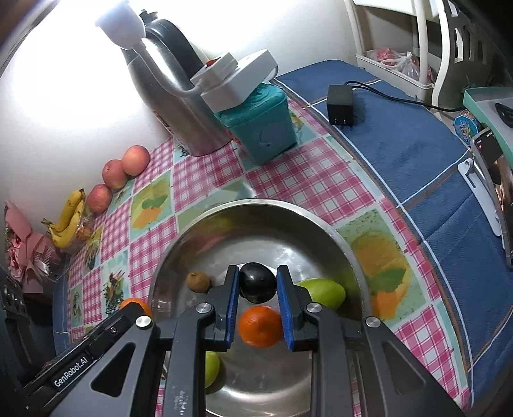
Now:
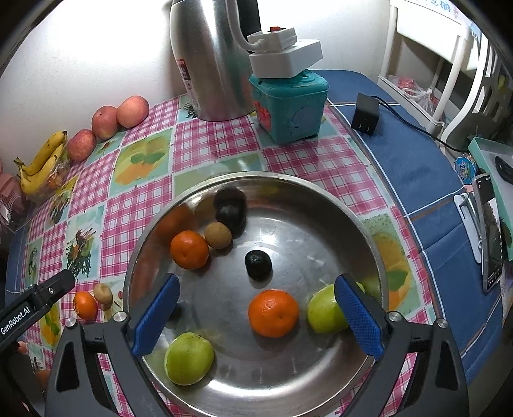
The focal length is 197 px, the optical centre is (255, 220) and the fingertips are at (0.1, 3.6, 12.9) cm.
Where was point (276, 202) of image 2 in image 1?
[259, 225]
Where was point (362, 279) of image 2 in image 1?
[345, 285]
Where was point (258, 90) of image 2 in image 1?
[221, 122]
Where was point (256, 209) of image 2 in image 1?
[245, 234]
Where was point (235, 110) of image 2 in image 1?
[220, 139]
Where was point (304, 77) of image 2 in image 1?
[257, 96]
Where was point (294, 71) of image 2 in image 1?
[242, 96]
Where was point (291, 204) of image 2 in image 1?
[272, 224]
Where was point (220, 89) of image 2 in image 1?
[199, 126]
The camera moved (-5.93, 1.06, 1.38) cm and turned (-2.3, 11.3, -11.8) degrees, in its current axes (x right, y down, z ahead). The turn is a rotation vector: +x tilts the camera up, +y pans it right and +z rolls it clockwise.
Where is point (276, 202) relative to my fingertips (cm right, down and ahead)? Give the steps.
Same point in image 1: (259, 225)
Lens distortion: small
Without the rotation = (259, 225) rotated by (2.3, -11.3, 11.8) degrees = (220, 214)
Disparity in x = 220 − 276 = -56 px
Pixels from centre = 220 − 255 = -35 px
Depth = (focal length × move right − pixels from centre × move ahead) ÷ disparity = (197 × (-5.93) − (-35) × 1.38) ÷ (-56) = (-1168.21 − (-48.3)) ÷ (-56) = -1119.91 ÷ (-56) = 20.0 cm
Right of the camera = (x − centre x) × depth ÷ focal length = (276 − 255) × 20.0 ÷ 197 = 2.1 cm
Down from the camera = (y − centre y) × depth ÷ focal length = (202 − 220) × 20.0 ÷ 197 = -1.8 cm
Offset = (right, down, depth) − fingertips = (2.1, -1.8, 20.0) − (0.1, 3.6, 12.9) = (2.0, -5.4, 7.1) cm
Between the fingers? no
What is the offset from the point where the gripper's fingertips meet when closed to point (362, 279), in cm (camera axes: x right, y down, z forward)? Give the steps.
Same point in image 1: (345, 285)
Lens distortion: too large to triangulate
Depth by eye ≈ 14.8 cm
Right of the camera ≈ 9.3 cm
Down from the camera ≈ 5.1 cm
Offset = (right, down, depth) − fingertips = (9.3, 5.1, 14.8) − (0.1, 3.6, 12.9) = (9.2, 1.5, 1.9) cm
Between the fingers? no
